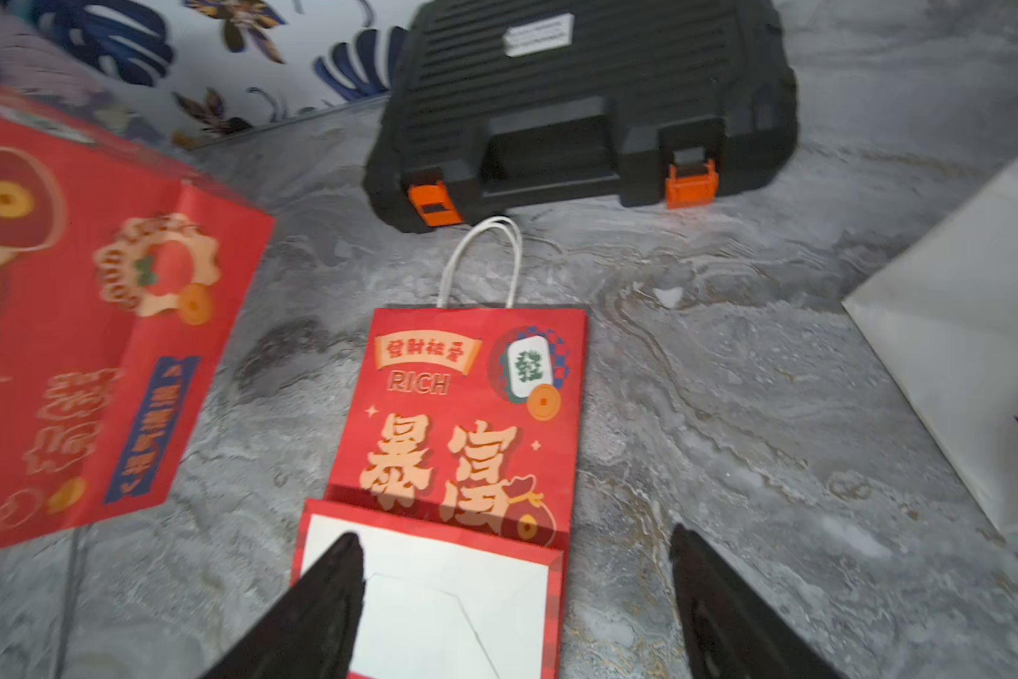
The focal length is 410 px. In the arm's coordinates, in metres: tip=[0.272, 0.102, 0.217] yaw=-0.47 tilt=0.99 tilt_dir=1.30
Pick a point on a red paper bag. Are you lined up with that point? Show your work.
Red paper bag: pixel (107, 254)
Going straight down, the gripper lands at: (611, 563)
Error right in the image ≈ -0.224 m
Error up in the image ≈ 0.127 m
Image right, in the arm's axes = (cos(yaw), sin(yaw)) = (cos(-0.47), sin(-0.47)) = (0.892, -0.453)
Image up, in the arm's axes = (-sin(yaw), cos(yaw)) = (0.453, 0.892)
Move = error right · image right + error up · image up = -0.224 · (0.892, -0.453) + 0.127 · (0.453, 0.892) = (-0.142, 0.215) m
Goal = tip + move = (0.272, 0.102) + (-0.142, 0.215) = (0.130, 0.317) m
Distance to move = √((-0.142)² + 0.215²) = 0.258 m
Lined up (within 0.02 m)? 0.258 ≥ 0.02, so no
